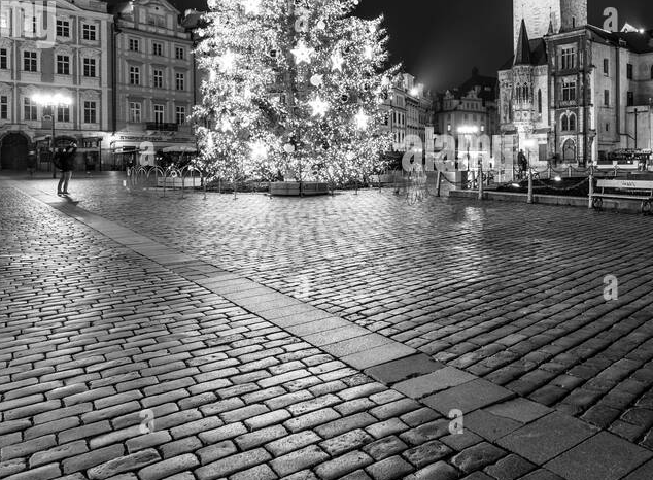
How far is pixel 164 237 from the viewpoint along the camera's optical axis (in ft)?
37.6

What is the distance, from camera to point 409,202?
1898 centimetres

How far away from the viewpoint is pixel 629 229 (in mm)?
11143

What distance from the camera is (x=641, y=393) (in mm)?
3455

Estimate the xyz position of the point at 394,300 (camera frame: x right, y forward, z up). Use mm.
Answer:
(712, 6125, -595)

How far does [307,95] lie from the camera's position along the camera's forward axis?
23.5 meters

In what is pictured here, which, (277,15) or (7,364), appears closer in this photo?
(7,364)

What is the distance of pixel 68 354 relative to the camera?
4.99m

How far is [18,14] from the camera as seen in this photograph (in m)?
54.1

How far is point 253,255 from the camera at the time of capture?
29.9 ft

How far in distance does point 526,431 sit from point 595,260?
5480 mm

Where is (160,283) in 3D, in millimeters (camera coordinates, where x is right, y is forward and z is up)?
(-1788, 7492, -470)

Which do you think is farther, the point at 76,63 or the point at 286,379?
the point at 76,63

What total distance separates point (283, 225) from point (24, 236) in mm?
4464

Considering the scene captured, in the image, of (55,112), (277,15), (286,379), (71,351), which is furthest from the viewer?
(55,112)

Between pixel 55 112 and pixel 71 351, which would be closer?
pixel 71 351

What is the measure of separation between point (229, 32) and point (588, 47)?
204ft

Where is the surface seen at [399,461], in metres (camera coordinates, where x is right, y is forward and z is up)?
(0.36, 2.97, -1.06)

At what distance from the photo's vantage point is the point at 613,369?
12.7ft

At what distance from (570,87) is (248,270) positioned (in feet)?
248

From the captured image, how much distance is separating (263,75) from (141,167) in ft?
77.1

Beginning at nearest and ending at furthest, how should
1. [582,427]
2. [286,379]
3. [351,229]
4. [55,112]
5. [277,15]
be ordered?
[582,427], [286,379], [351,229], [277,15], [55,112]

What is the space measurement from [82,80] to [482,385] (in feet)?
194
